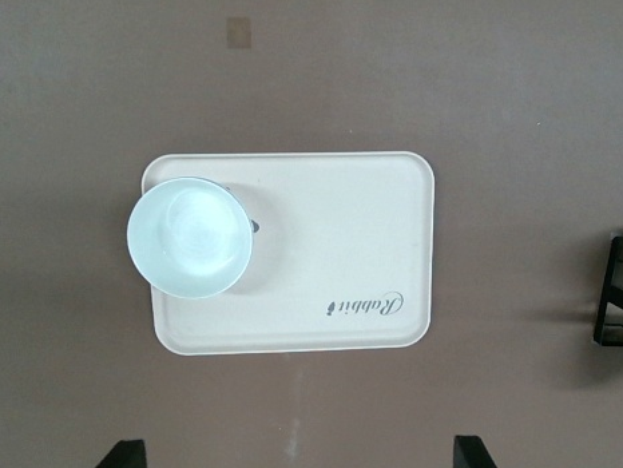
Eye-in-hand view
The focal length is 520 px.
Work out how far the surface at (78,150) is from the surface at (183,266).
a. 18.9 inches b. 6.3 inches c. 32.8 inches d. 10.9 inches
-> b
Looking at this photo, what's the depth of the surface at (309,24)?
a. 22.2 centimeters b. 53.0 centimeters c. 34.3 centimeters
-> b
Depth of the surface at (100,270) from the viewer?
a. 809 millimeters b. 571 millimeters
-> b
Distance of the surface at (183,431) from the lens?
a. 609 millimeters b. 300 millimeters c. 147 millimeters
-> a
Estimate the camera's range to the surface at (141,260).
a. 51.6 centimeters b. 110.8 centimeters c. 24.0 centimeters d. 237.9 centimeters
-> a
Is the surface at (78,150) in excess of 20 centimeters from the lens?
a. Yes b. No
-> a
